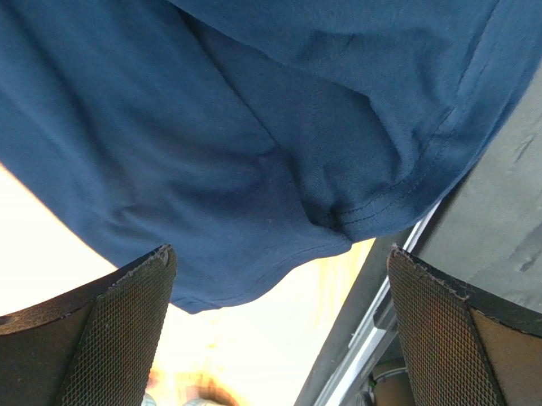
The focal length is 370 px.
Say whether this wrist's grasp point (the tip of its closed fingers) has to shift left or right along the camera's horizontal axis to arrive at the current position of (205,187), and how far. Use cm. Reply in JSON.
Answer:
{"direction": "left", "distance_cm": 3.7}

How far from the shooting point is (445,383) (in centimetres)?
9.3

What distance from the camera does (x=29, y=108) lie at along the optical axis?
0.158 meters

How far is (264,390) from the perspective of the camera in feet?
1.149

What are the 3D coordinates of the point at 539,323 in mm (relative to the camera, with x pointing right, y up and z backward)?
(54, -24, -71)

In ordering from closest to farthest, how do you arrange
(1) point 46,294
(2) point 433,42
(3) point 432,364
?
(3) point 432,364 < (2) point 433,42 < (1) point 46,294

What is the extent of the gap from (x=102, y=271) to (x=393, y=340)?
0.695 feet

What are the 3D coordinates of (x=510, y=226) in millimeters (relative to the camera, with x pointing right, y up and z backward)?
(131, -13, -195)

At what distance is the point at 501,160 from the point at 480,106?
3.4 cm

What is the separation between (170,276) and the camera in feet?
0.470

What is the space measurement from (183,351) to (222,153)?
20.9 centimetres

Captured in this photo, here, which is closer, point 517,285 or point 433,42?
point 433,42

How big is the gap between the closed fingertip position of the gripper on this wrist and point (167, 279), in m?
0.045

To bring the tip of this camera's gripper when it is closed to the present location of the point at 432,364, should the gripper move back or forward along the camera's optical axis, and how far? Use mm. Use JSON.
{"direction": "back", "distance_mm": 48}

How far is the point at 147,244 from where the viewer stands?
208mm

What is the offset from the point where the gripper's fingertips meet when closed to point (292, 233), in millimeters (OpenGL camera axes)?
(6, 6, -26)

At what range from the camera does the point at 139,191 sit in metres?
0.191

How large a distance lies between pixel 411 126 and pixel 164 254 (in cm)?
11.7

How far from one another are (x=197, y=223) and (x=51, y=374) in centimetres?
12.2

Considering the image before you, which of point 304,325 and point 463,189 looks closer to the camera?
point 463,189

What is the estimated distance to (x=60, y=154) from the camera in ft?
0.586

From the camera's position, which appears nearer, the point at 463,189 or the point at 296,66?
the point at 296,66

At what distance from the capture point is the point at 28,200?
213mm

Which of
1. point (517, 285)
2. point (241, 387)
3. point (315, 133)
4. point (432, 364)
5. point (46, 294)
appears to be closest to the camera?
point (432, 364)

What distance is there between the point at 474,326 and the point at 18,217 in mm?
244

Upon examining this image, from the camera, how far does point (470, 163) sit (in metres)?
0.162

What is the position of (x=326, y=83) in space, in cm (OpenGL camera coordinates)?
(2.3, 5.0, -15.4)
